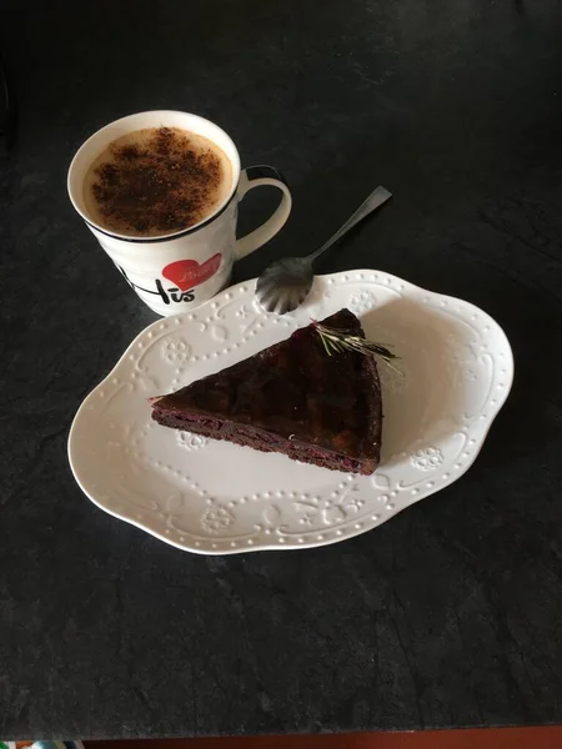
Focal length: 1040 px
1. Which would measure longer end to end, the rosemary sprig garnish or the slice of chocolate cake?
The slice of chocolate cake.
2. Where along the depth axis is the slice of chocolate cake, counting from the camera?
Roughly 52.9 centimeters.
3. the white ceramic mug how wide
Roughly 9.3 centimeters.
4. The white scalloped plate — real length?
Roughly 23.1 centimeters.
